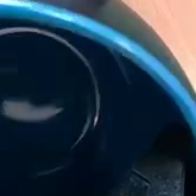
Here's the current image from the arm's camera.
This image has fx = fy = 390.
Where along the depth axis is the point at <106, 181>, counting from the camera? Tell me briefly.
Roughly 13.9 centimetres.

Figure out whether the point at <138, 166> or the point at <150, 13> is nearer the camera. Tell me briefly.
Looks like the point at <138, 166>.

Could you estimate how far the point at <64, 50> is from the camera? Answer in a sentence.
It's roughly 13.6 centimetres from the lens.

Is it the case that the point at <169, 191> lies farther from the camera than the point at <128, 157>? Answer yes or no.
No

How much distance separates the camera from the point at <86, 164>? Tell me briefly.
Maybe 14.7 centimetres.

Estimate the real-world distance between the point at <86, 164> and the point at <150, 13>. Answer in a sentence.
The distance is about 6.1 centimetres.

